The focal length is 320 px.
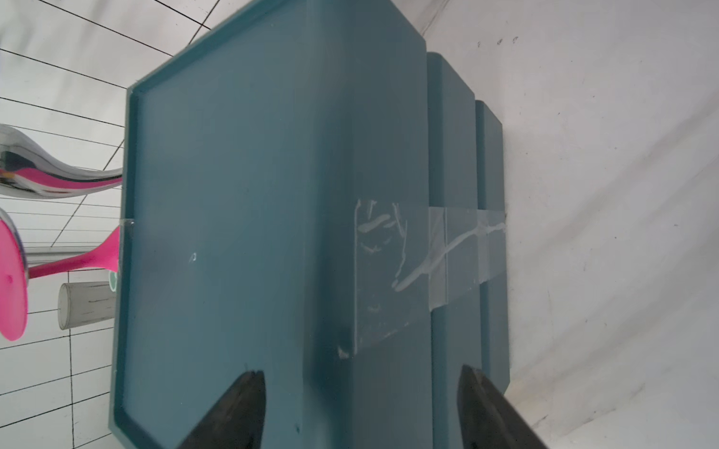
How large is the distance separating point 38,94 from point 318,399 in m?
0.509

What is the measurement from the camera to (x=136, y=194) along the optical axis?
0.203m

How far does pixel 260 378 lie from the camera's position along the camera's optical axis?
0.314 ft

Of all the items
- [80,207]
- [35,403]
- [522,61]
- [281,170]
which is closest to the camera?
[281,170]

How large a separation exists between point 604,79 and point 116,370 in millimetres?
382

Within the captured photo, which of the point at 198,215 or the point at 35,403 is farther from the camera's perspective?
the point at 35,403

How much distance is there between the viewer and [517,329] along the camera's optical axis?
10.66 inches

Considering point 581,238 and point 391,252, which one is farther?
point 581,238

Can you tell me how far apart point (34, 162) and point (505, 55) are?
419mm

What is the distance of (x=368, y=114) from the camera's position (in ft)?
0.363

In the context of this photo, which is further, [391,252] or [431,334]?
[431,334]

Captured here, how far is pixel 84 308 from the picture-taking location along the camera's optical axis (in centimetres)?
66.0

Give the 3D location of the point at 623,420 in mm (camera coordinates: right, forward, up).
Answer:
(184, 230, -127)

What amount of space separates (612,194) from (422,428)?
210 millimetres

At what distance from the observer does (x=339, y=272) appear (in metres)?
0.100

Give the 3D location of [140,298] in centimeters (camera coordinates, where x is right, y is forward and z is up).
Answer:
(-13.0, 19.3, -4.1)

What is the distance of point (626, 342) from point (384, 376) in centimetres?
21.3

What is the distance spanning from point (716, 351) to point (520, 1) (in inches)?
10.87

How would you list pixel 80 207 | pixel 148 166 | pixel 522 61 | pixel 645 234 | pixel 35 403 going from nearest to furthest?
pixel 148 166
pixel 645 234
pixel 522 61
pixel 80 207
pixel 35 403

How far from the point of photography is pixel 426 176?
146 millimetres

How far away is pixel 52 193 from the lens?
0.964ft

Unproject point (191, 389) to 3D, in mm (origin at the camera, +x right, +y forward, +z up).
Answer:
(-79, 154, -72)

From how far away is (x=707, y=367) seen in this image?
205 mm
